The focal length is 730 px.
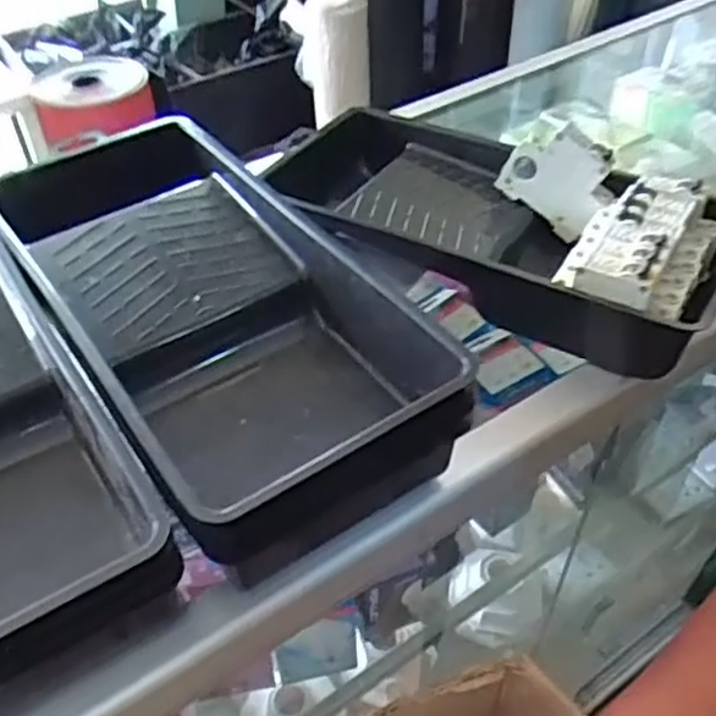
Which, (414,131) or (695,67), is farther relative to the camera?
(695,67)

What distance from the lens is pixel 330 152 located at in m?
0.639

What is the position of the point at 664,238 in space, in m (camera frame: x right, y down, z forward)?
(0.184, -0.071, 0.453)

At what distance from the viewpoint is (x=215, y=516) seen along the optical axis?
0.287m

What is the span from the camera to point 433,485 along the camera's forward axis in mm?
399

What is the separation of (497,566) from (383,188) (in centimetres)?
44.9

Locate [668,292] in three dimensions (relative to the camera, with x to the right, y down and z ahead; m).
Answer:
(0.189, -0.039, 0.453)

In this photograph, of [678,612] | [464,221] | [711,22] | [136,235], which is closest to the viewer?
[136,235]

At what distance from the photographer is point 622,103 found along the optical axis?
3.115 feet

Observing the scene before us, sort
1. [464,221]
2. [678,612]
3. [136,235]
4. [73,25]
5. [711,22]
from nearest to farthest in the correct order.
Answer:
[136,235] → [464,221] → [711,22] → [678,612] → [73,25]

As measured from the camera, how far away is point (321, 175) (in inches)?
25.22

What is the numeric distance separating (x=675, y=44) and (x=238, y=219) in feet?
2.496

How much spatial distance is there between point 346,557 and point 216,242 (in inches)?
8.46

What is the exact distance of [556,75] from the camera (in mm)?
853

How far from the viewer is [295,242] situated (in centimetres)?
45.1

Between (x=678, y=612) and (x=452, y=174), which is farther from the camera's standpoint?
(x=678, y=612)

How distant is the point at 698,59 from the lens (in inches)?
40.77

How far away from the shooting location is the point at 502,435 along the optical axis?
1.391ft

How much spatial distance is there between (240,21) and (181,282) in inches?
98.28

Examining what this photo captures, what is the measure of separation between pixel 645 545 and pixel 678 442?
0.509 feet

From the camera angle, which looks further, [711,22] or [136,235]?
[711,22]

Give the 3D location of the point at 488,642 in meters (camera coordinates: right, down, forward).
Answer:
(0.149, 0.324, 0.816)

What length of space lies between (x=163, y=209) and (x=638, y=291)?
0.299 m
